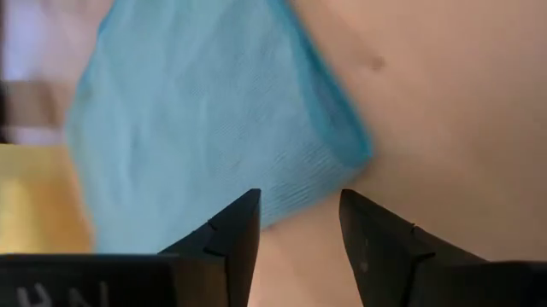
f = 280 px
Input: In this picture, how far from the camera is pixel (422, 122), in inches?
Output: It's about 3.7 in away.
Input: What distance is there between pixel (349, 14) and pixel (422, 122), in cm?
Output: 4.9 cm
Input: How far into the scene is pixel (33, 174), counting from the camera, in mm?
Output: Roughly 356 mm.
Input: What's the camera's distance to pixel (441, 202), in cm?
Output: It's about 9.4 cm away.
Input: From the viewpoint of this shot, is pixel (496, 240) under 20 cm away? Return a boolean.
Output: true
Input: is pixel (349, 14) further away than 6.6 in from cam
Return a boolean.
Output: false
